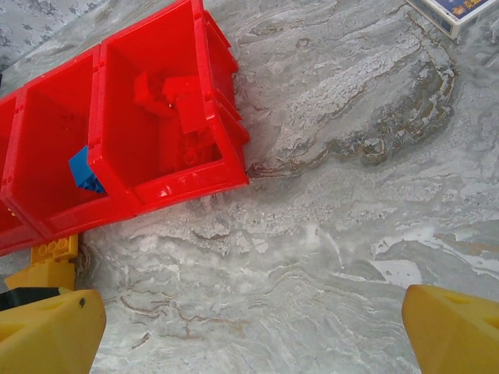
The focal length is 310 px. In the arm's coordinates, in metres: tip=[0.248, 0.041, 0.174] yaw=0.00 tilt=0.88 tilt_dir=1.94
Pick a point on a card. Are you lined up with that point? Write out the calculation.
Card: at (452, 12)
Spot straight below the gripper: (339, 300)
Gap right in the picture ≈ 0.118 m
Gap up in the picture ≈ 0.211 m
Picture right, in the arm's axes = (cos(yaw), sin(yaw)) = (cos(0.00), sin(0.00)) = (1.000, 0.000)
Picture up, in the arm's axes = (-sin(yaw), cos(yaw)) = (0.000, 1.000)
Move = gap right × picture right + gap up × picture up = 0.118 × (1.000, 0.000) + 0.211 × (0.000, 1.000) = (0.118, 0.211) m
Goal = tip + move = (0.248, 0.041) + (0.118, 0.211) = (0.366, 0.252) m
Length of the move = √(0.118² + 0.211²) = 0.242 m
Lined up (within 0.02 m)? 0.242 ≥ 0.02, so no
